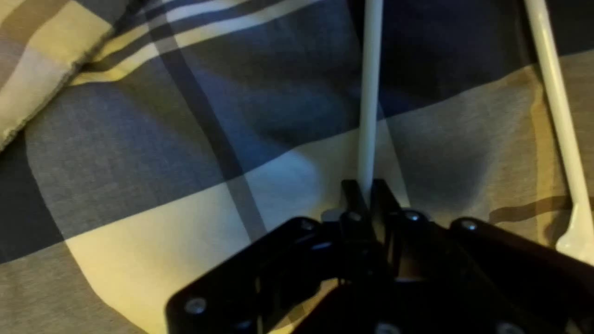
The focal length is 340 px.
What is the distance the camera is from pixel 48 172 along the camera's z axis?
0.145 metres

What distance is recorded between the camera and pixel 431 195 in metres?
0.170

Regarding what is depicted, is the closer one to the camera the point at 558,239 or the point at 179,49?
the point at 179,49

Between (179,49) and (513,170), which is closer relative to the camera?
(179,49)

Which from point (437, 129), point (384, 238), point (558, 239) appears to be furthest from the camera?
point (558, 239)

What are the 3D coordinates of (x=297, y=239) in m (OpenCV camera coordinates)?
(-0.001, 0.023, 0.111)

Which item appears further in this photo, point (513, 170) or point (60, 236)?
point (513, 170)

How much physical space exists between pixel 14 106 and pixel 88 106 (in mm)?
24

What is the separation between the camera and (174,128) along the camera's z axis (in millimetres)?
148

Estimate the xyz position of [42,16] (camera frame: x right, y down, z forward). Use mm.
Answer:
(-88, -52, 117)

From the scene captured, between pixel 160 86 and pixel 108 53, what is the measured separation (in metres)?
0.025

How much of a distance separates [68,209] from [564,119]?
0.227 meters

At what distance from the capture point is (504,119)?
6.37 inches

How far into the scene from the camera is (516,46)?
5.99 inches

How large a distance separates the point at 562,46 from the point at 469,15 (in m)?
0.045

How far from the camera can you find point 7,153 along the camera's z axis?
0.472ft

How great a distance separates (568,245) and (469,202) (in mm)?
60

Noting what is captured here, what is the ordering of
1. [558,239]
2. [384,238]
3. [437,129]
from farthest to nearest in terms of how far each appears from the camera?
[558,239] → [437,129] → [384,238]

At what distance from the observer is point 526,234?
0.184 metres

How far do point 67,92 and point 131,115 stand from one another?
0.027m

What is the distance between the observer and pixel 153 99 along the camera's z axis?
14.7cm

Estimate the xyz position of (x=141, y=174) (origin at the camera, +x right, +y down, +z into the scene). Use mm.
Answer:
(-69, 2, 148)

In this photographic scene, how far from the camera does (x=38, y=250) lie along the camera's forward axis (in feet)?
0.497
